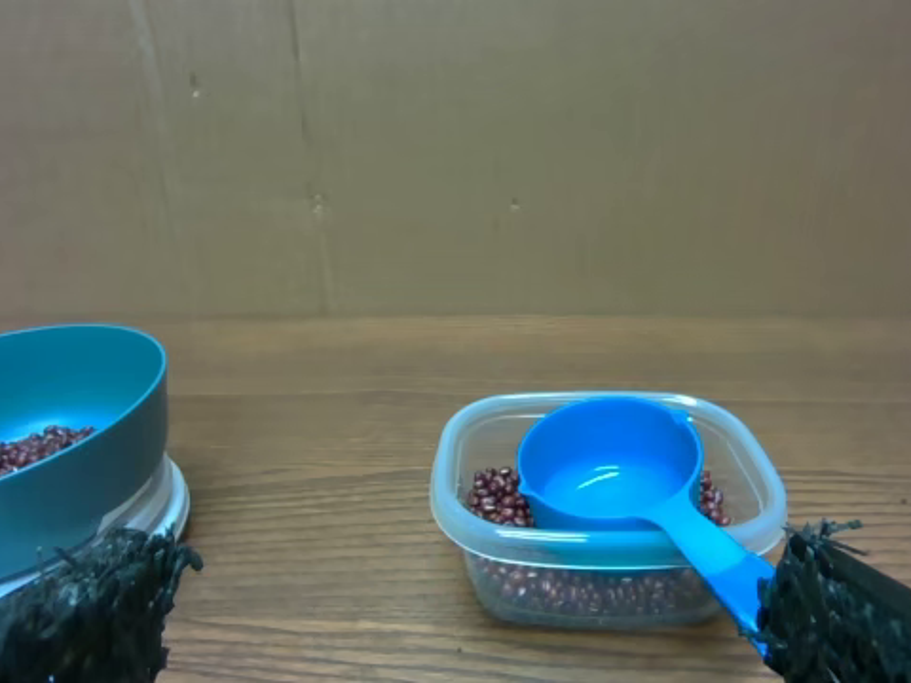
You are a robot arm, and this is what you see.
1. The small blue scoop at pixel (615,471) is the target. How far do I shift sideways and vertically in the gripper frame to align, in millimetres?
Right by 73 millimetres / down by 133 millimetres
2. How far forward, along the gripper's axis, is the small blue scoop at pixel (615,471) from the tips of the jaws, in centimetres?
20.2 centimetres
